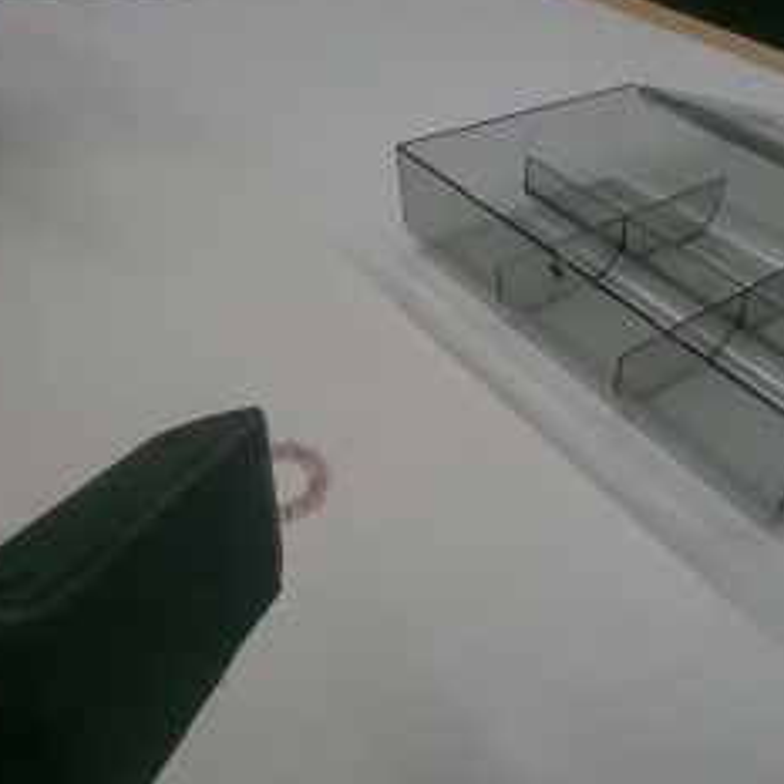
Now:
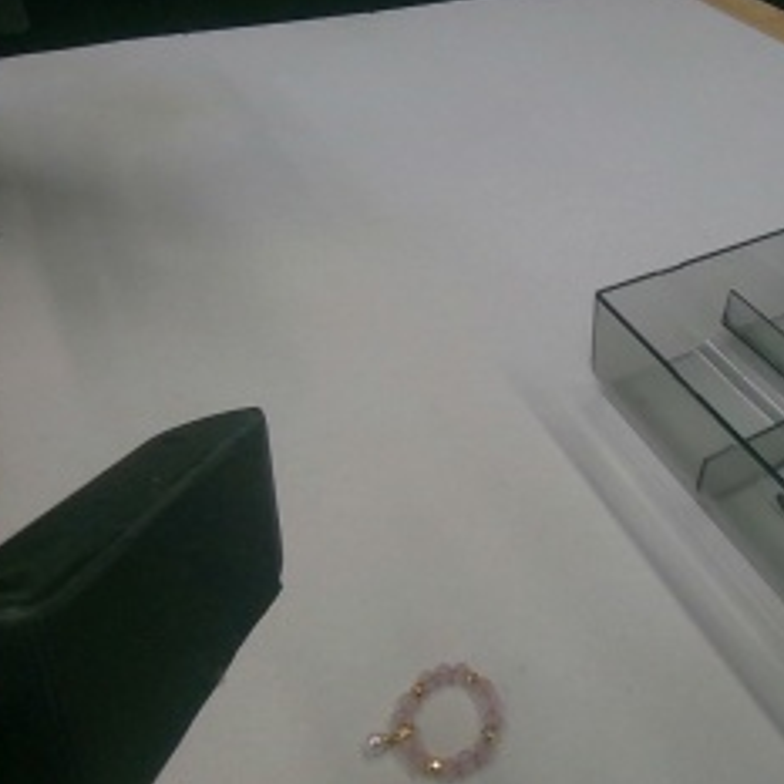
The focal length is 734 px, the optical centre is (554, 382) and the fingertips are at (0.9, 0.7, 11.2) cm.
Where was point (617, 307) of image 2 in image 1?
[419, 156]
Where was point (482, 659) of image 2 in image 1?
[309, 437]
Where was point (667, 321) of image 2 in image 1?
[473, 182]
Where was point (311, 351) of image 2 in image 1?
[144, 242]
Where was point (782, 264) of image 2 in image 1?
[573, 136]
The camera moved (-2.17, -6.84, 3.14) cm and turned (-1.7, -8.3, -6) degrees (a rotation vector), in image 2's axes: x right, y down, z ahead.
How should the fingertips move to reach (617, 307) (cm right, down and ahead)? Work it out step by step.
Match in image 1: (419, 156)
Lens distortion: small
With the camera's turn undone = (419, 156) rotated by (1.7, 8.3, 6) degrees = (551, 128)
Shift in y = 128 - 307 = -179 px
Pixels from centre = 128 - 382 = -254 px
Depth = (focal length · move down - pixels from centre · move ahead) / shift = (734 · (-6.84) - (-254) · 3.14) / (-179) = (-5020.56 - (-797.56)) / (-179) = -4223 / (-179) = 23.6 cm
Right of the camera = (x - centre x) · depth / focal length = (617 - 554) · 23.6 / 734 = 2.0 cm
Down from the camera = (y - centre y) · depth / focal length = (307 - 382) · 23.6 / 734 = -2.4 cm
Offset = (right, down, depth) - fingertips = (2.0, -2.4, 23.6) - (0.9, 0.7, 11.2) = (1.1, -3.1, 12.4) cm
Between the fingers? no
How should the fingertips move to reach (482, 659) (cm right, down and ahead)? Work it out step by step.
Match in image 1: (309, 437)
Lens distortion: small
With the camera's turn undone = (309, 437) rotated by (1.7, 8.3, 6) degrees = (419, 394)
Shift in y = 394 - 659 = -265 px
Pixels from centre = 394 - 382 = 12 px
Depth = (focal length · move down - pixels from centre · move ahead) / shift = (734 · (-6.84) - 12 · 3.14) / (-265) = (-5020.56 - 37.68) / (-265) = -5058.24 / (-265) = 19.1 cm
Right of the camera = (x - centre x) · depth / focal length = (482 - 554) · 19.1 / 734 = -1.9 cm
Down from the camera = (y - centre y) · depth / focal length = (659 - 382) · 19.1 / 734 = 7.2 cm
Offset = (right, down, depth) - fingertips = (-1.9, 7.2, 19.1) - (0.9, 0.7, 11.2) = (-2.8, 6.5, 7.9) cm
Between the fingers? no
